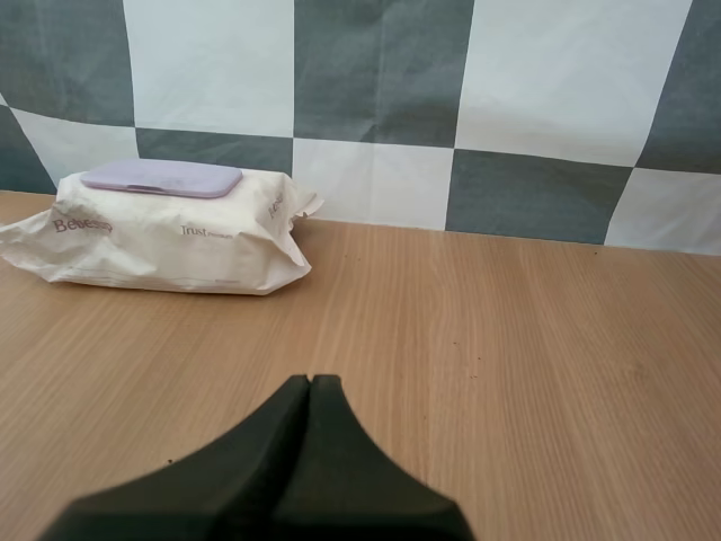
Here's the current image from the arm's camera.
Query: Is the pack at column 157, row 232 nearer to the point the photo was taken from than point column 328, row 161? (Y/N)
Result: Y
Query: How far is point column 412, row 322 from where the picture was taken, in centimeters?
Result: Looking through the camera, point column 412, row 322 is about 32.8 centimeters away.
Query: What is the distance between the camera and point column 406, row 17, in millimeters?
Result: Measured from the camera, point column 406, row 17 is 372 millimeters away.
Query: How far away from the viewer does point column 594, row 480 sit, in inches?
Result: The estimated depth of point column 594, row 480 from the camera is 9.1 inches.
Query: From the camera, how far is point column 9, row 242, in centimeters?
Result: The camera is separated from point column 9, row 242 by 31.9 centimeters.
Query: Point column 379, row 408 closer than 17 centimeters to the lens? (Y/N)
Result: N
